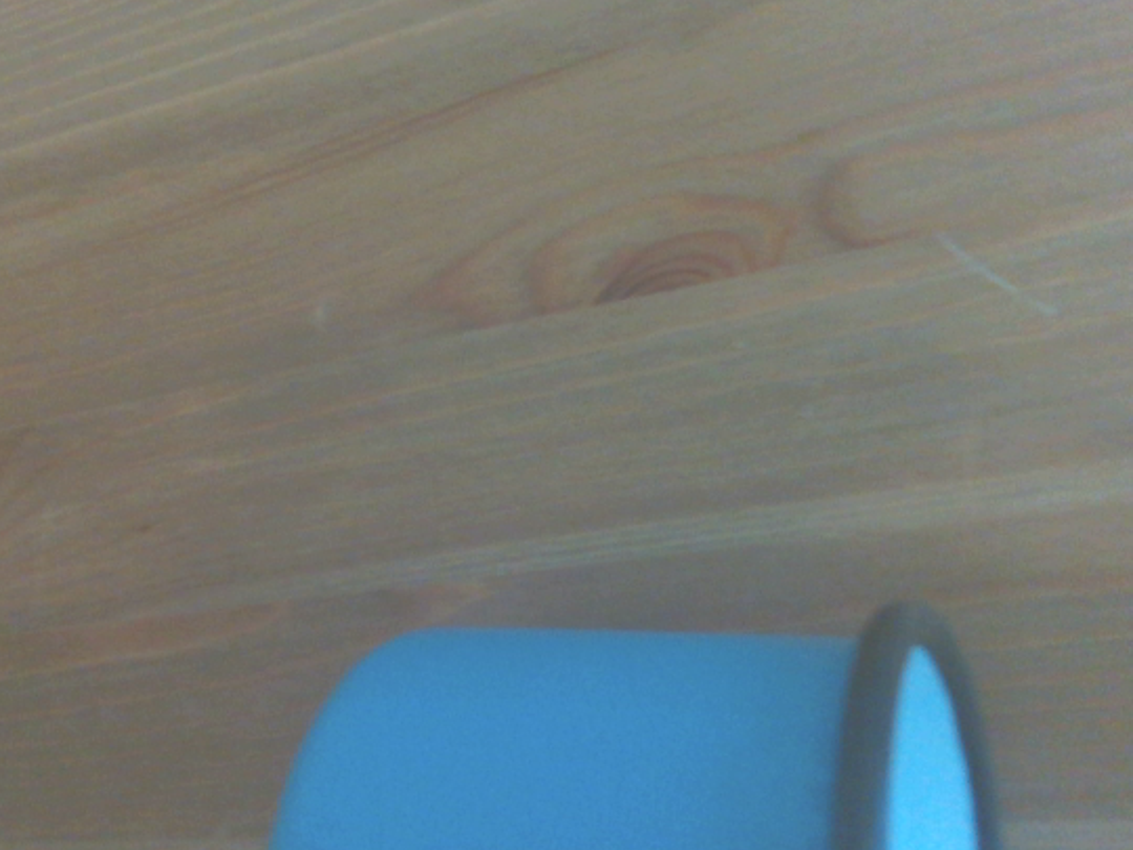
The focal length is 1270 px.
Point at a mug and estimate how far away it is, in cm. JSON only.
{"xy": [588, 765], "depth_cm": 15.4}
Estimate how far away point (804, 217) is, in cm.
22.3
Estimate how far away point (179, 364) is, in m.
0.274
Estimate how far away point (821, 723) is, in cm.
14.9
